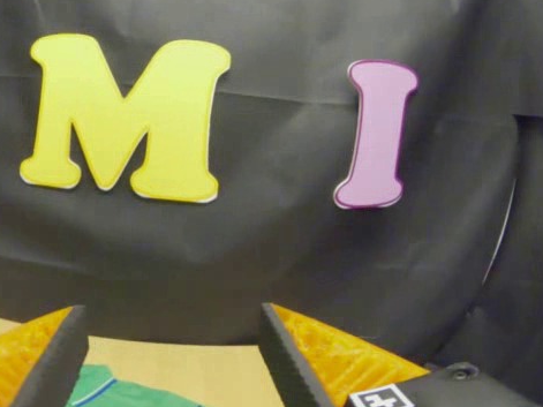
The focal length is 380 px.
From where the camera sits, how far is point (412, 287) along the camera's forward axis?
781mm

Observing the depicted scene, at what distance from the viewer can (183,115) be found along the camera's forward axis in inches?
23.24

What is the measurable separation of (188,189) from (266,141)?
16.3 cm

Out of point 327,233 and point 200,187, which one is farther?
point 327,233

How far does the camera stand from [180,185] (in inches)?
23.90

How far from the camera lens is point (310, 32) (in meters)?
0.631

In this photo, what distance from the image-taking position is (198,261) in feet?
2.118

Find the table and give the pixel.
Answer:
(238,396)

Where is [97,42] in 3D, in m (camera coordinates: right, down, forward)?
(-0.295, -0.321, 0.539)

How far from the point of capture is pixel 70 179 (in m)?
0.561

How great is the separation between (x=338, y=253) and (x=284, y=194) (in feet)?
0.594

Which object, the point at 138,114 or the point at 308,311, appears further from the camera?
the point at 308,311

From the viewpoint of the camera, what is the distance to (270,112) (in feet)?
2.049

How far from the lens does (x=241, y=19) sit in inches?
23.52

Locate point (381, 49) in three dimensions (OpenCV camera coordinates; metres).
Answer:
(0.236, -0.329, 0.660)

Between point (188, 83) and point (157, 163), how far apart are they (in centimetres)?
16.4

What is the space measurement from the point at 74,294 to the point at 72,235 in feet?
0.472

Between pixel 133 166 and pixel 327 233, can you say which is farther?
pixel 327 233
